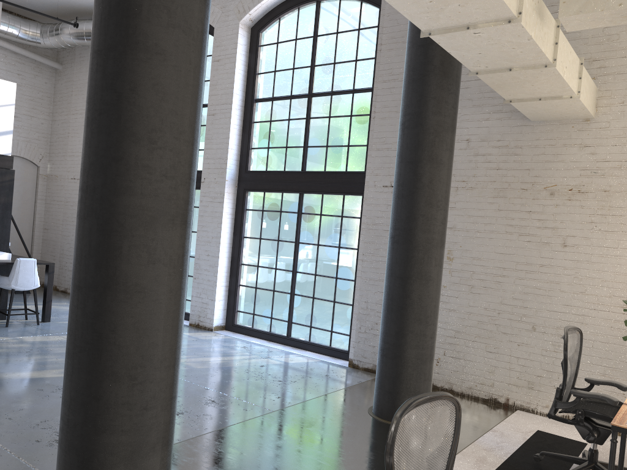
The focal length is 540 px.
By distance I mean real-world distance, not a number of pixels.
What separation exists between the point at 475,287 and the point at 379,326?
130 cm

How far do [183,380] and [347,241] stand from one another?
2.87 metres

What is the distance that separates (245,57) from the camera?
8395mm

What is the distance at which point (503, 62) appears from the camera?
3957 millimetres

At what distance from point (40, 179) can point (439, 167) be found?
943cm

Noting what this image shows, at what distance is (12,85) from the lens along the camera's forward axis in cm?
816

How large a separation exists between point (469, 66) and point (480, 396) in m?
3.53

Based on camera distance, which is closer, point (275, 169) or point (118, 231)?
point (118, 231)

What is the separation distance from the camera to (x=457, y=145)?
6.13m

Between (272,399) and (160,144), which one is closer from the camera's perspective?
(160,144)

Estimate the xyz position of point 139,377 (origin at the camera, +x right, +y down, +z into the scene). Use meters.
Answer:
(-0.77, 0.60, 2.41)

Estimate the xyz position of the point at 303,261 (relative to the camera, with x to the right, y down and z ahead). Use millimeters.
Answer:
(-144, 252, 7757)

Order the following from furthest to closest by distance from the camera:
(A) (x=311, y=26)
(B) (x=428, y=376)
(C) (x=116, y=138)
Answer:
(A) (x=311, y=26) → (B) (x=428, y=376) → (C) (x=116, y=138)

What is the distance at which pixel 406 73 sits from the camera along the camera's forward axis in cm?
501

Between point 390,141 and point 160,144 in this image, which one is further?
point 390,141

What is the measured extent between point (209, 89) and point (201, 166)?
4.15 ft

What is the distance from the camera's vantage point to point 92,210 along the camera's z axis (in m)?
2.38

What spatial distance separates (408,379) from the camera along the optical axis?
4.87 m

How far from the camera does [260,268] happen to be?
8233 mm

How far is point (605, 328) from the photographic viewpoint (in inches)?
204

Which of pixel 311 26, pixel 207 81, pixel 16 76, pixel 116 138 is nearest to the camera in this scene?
pixel 116 138

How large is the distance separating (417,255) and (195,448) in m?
2.44

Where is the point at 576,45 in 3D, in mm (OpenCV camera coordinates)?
(2631, -1980, 5432)
